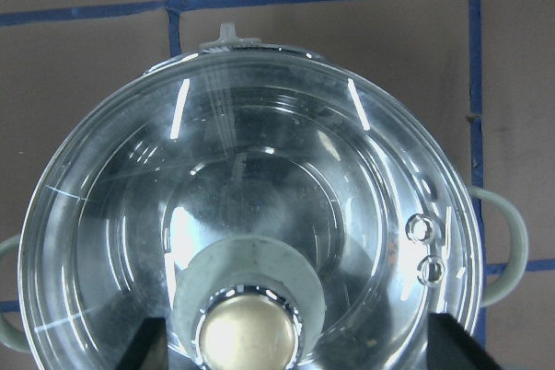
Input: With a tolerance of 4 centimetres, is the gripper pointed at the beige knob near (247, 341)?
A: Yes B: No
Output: A: Yes
